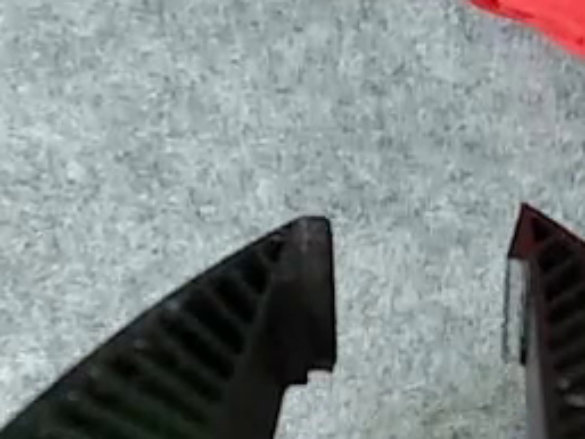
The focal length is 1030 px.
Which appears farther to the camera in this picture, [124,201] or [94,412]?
[124,201]

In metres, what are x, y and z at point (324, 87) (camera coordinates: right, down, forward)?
(0.007, -0.027, 0.215)

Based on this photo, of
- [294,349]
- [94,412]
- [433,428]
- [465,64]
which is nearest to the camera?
[94,412]

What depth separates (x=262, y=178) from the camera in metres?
0.223

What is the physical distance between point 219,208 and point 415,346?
53 millimetres

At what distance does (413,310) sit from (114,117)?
77mm

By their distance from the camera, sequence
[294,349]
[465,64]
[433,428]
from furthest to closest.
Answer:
[433,428] > [465,64] > [294,349]

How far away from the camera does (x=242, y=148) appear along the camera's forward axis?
0.723ft

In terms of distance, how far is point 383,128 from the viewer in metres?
0.217

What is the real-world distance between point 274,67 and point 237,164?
0.075 feet

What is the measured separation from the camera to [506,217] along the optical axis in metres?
0.223

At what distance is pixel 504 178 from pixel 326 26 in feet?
0.165

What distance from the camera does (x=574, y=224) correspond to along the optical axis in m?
0.222

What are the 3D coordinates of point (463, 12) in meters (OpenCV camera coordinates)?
(0.035, -0.042, 0.208)

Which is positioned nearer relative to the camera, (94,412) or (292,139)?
(94,412)

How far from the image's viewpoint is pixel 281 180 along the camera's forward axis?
0.730 ft

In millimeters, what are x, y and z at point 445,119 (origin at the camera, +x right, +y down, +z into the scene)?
(32, -21, 216)

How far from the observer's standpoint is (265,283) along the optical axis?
0.402ft

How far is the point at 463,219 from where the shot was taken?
22.3 cm

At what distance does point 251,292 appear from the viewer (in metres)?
0.118

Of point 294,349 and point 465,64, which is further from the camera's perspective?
point 465,64

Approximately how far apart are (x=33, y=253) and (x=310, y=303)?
0.122 metres

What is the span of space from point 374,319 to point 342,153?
0.039 m
